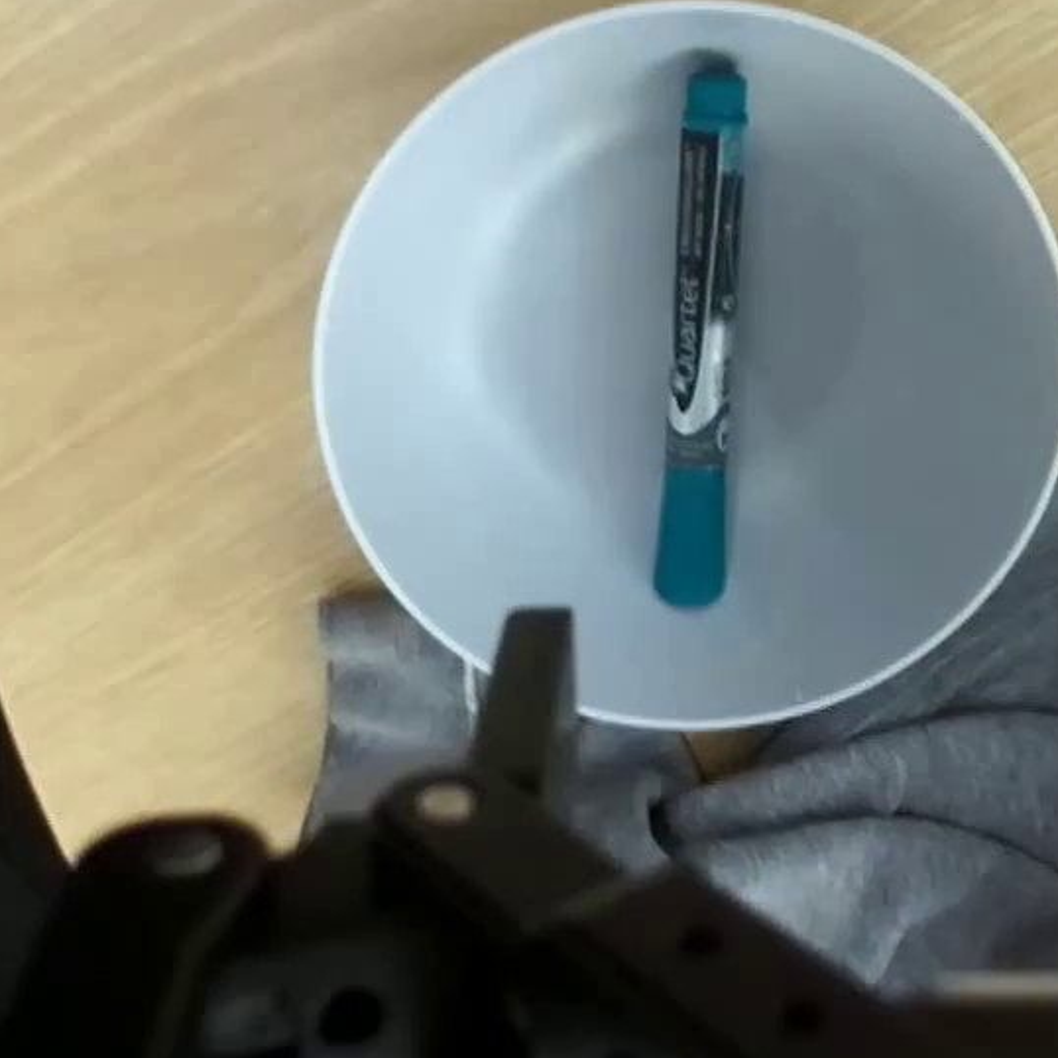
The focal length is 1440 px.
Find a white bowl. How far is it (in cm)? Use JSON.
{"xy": [921, 356], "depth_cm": 36.7}
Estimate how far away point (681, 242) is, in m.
0.353
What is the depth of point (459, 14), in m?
0.345
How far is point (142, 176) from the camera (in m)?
0.352
